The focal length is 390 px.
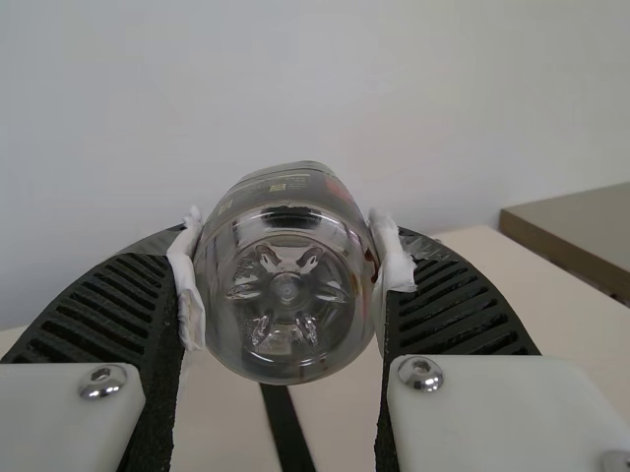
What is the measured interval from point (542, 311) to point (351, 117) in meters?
0.270

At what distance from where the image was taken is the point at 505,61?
0.459 meters

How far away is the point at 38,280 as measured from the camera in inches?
15.00

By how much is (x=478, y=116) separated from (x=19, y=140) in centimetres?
48.9

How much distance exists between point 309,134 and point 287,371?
1.131ft

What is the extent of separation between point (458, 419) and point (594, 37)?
60.9 centimetres

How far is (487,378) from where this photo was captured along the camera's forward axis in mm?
62

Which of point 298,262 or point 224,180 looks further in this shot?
point 224,180

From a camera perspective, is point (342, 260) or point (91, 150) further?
point (91, 150)

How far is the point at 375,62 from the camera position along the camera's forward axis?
41.3cm

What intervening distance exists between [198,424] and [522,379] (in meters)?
0.239

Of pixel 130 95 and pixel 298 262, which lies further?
pixel 130 95

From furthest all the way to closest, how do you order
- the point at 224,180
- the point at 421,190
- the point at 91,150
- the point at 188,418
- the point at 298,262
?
the point at 421,190 > the point at 224,180 > the point at 91,150 > the point at 188,418 > the point at 298,262

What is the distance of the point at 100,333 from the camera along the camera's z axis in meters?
0.079

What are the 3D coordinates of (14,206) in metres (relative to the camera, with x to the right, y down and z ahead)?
(-0.278, -0.027, 0.352)

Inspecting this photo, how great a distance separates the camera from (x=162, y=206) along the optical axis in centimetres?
39.7

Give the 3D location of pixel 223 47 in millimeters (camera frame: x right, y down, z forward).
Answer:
(-86, -176, 360)

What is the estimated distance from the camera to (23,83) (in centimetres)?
32.1

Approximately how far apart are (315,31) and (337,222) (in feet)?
1.126

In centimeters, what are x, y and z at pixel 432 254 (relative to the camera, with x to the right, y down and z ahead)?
(3.0, 0.5, 10.1)

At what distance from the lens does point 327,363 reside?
4.32 inches

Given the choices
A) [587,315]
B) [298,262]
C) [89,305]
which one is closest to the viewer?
[89,305]

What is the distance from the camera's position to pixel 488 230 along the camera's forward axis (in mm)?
467
